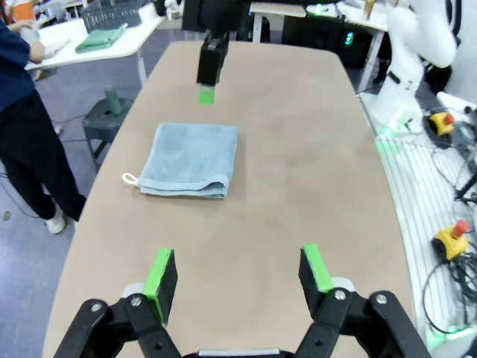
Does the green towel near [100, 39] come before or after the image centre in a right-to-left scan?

After.

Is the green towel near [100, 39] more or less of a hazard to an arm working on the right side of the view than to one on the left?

Less.

